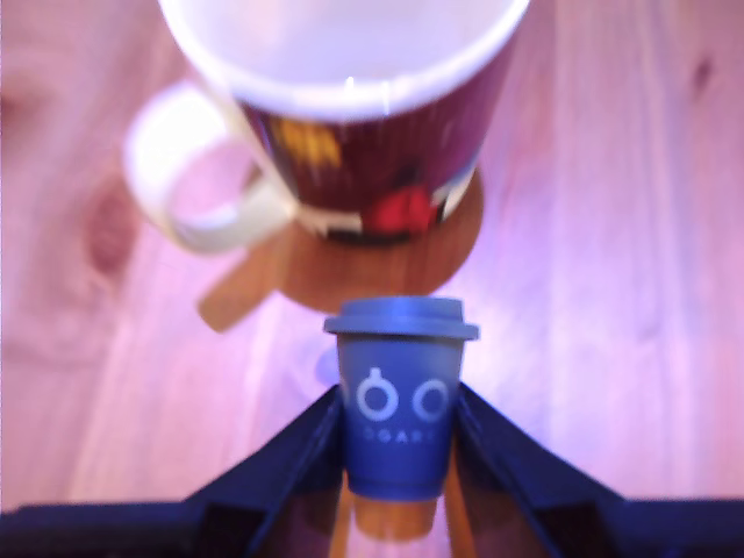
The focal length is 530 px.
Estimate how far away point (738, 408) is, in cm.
15.4
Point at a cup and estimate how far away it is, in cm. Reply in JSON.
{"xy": [401, 343], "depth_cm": 10.5}
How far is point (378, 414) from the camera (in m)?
0.108
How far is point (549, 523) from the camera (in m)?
0.070
